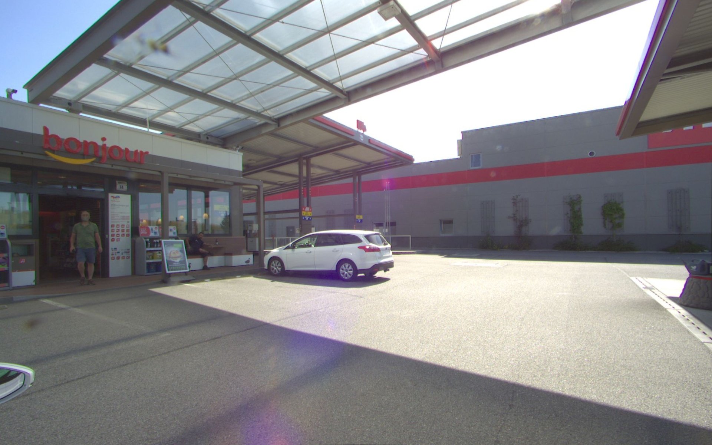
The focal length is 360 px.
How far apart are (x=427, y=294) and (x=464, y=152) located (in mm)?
22817

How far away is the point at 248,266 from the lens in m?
13.6

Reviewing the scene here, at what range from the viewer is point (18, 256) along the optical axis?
27.7ft

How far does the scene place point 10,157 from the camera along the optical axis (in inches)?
345

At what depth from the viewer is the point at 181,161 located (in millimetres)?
12517

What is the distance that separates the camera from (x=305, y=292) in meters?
8.82

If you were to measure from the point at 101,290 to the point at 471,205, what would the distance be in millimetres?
25487

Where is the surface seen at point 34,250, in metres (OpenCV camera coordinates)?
(-7.75, 0.49, 8.77)

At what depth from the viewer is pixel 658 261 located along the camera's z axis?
17422 millimetres

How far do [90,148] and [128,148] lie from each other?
2.45 m

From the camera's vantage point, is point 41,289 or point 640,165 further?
point 640,165

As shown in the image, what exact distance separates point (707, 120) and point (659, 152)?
1440 cm

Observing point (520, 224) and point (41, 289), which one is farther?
point (520, 224)

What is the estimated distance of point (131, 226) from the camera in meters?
11.1

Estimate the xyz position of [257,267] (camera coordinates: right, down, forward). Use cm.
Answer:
(-361, 133, 1324)

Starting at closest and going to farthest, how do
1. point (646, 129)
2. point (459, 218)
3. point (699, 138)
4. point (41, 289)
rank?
point (41, 289) < point (646, 129) < point (699, 138) < point (459, 218)

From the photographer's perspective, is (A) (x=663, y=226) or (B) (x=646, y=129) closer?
(B) (x=646, y=129)

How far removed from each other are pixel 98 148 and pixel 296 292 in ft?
19.3

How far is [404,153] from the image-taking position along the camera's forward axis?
24443 millimetres

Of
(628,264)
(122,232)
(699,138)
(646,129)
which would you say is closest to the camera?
(122,232)

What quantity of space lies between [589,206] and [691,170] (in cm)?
552

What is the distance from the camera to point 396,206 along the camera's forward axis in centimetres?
3226

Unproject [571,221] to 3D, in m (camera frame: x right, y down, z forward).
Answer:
(14.90, -0.50, 25.20)
